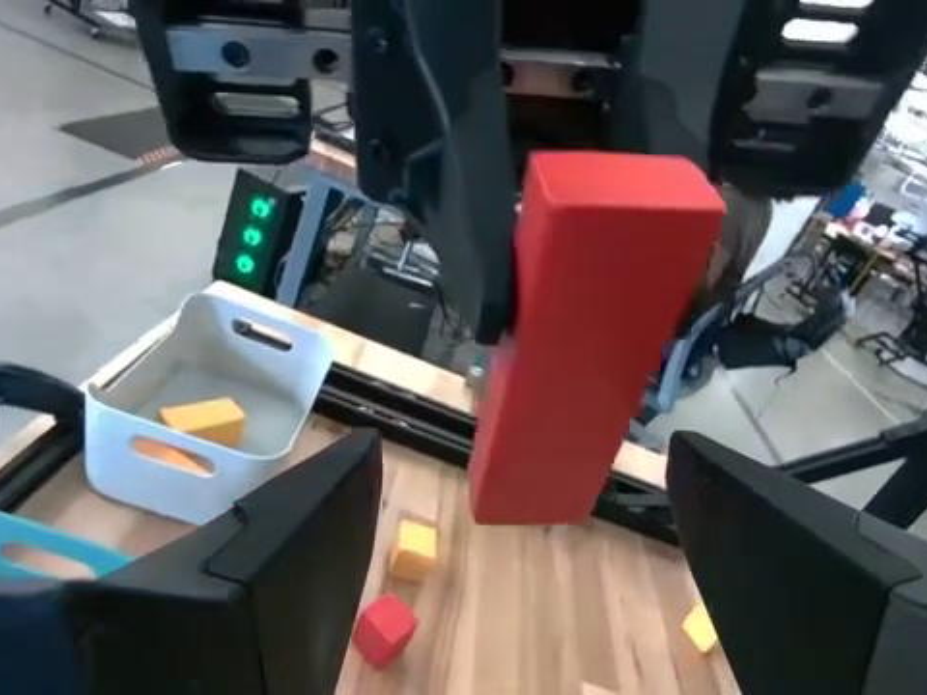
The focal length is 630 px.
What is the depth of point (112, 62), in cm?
417.2
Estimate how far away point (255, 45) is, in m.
0.144
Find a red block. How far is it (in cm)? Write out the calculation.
Pixel: (387, 624)
Edges: (362, 652), (408, 606)
Span in the image = sqrt((408 - 362)^2 + (652 - 606)^2) = 65 px
True span: about 4.1 cm
Distance from the camera = focal length * true span / span in the image = 630 * 4.1 / 65 = 39.7 cm
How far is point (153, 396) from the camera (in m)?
0.524
